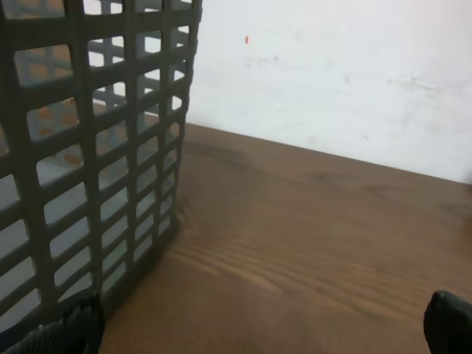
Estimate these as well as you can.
**Question:** Horizontally speaking, is the grey basket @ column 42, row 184 right of the tool tip? Return a boolean.
**Answer:** False

**Question:** What vertical offset, in the gripper frame, lies between the grey basket and the gripper's approach axis?
**Answer:** Go 5 mm up.

**Question:** How far away along the pointing direction is the grey basket from the gripper fingertips?
**Answer:** About 70 mm along the axis.

